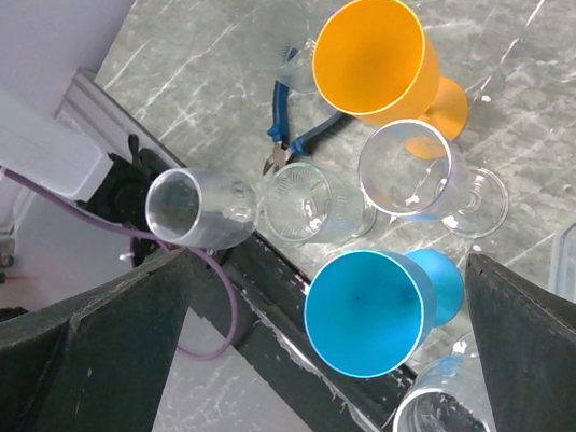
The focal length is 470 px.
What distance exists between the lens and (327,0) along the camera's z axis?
1.714 feet

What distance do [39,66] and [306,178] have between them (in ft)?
1.672

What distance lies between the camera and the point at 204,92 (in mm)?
612

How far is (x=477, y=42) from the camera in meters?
0.431

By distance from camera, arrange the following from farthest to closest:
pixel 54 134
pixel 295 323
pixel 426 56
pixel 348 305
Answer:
pixel 295 323, pixel 54 134, pixel 348 305, pixel 426 56

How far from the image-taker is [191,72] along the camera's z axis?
626 mm

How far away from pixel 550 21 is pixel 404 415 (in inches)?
14.36

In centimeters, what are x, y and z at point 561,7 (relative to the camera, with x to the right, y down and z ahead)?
(24.9, -19.1, 39.2)

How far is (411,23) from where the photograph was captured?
0.307 meters

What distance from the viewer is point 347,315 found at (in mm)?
352

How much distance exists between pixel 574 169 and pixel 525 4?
16.3cm

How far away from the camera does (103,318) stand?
0.332 feet

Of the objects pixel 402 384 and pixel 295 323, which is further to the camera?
pixel 295 323

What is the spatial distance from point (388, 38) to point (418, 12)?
149mm

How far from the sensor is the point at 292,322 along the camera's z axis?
20.56 inches

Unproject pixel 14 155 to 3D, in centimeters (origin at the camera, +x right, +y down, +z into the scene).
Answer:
(-22.8, -5.1, 42.0)

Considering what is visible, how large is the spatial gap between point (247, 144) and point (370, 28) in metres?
0.259

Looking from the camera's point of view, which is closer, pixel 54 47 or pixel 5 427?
pixel 5 427

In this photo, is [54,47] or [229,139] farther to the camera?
[54,47]

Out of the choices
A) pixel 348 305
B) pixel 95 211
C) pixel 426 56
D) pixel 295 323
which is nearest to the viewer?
pixel 426 56

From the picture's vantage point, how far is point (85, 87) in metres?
0.730

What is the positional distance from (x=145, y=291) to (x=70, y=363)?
32 millimetres

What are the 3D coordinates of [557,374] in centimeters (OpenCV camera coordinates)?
(4.9, 2.9, 8.0)
